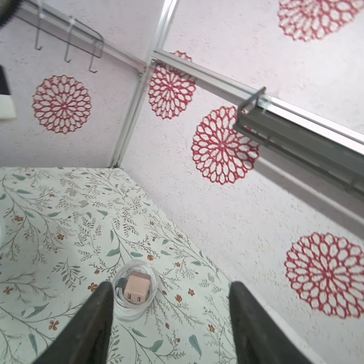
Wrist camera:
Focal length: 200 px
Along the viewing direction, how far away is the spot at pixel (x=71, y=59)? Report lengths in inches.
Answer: 22
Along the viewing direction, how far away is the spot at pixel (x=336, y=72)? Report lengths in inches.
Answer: 17
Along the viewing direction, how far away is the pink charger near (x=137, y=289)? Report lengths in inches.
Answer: 15
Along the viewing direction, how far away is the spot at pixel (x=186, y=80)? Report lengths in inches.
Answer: 26
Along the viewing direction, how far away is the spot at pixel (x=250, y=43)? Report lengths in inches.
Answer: 21
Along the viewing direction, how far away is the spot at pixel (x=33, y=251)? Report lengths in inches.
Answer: 14
